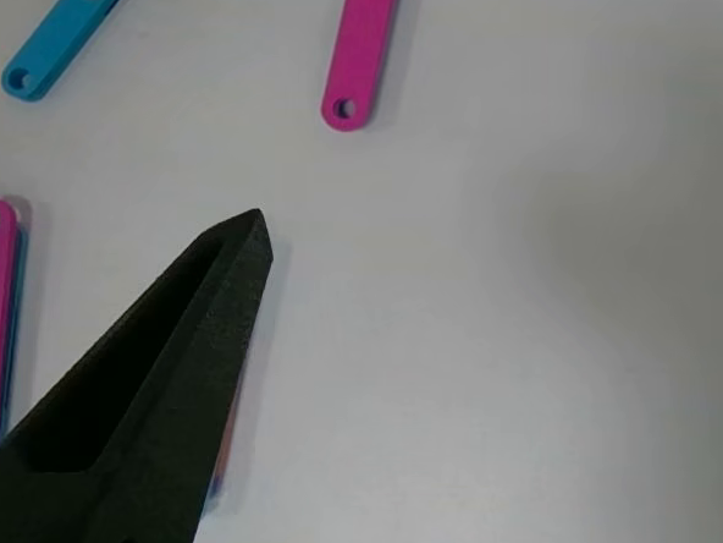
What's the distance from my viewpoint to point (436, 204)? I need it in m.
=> 0.337 m, roughly.
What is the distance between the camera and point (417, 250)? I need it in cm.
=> Roughly 33.6 cm.
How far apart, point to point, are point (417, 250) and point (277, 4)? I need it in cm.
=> Close to 12.8 cm.
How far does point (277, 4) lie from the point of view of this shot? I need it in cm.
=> Roughly 36.4 cm from the viewpoint.
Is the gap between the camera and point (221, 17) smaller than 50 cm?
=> Yes
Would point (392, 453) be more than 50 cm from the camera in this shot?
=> No
